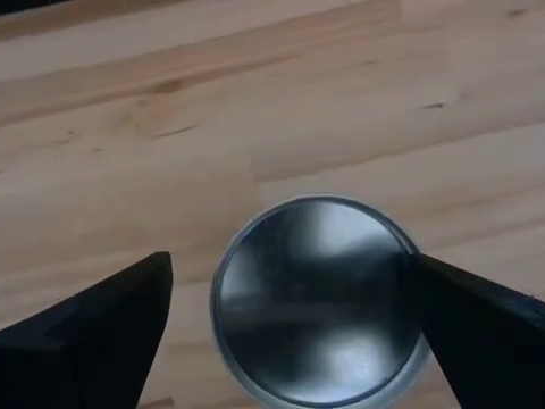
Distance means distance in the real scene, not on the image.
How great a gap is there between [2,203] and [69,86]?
0.259ft

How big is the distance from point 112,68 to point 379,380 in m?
0.210

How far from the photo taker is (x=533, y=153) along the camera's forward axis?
0.695 feet

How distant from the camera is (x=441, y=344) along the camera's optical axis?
91mm

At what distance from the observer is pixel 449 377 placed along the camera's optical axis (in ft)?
0.291

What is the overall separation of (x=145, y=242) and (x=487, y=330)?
176 mm

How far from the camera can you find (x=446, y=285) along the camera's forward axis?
3.45 inches

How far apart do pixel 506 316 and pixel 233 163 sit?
0.162 metres

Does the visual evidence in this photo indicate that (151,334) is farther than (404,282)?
No

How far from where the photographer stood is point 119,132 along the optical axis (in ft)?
0.693

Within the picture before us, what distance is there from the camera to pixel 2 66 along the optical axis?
0.213 metres

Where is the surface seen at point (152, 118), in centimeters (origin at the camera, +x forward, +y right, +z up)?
(21.2, -7.0, 5.0)

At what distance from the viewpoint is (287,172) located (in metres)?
0.211

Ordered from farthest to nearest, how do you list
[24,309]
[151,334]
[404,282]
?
1. [24,309]
2. [404,282]
3. [151,334]

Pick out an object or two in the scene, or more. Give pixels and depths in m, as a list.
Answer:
- sixth can [312,298]: 0.106 m

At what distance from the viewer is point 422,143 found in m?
0.212

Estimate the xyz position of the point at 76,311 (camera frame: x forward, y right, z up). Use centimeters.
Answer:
(6.5, -3.5, -1.9)
